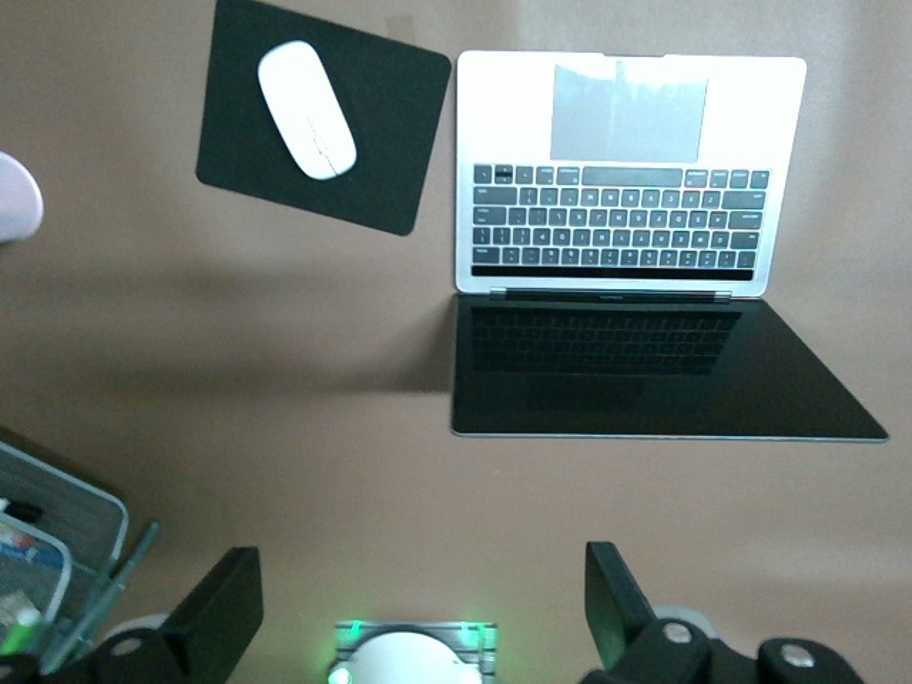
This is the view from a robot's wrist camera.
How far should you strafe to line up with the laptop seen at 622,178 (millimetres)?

158 millimetres to the right

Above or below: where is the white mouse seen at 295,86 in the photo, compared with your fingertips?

above

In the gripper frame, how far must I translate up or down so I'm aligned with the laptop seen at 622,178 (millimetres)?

187 millimetres up

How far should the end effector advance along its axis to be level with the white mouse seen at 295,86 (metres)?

0.330 metres

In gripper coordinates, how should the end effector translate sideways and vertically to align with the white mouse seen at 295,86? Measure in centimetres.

13.2 centimetres to the left, then 25.9 centimetres up

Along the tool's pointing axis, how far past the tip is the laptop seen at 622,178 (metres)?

0.358 metres

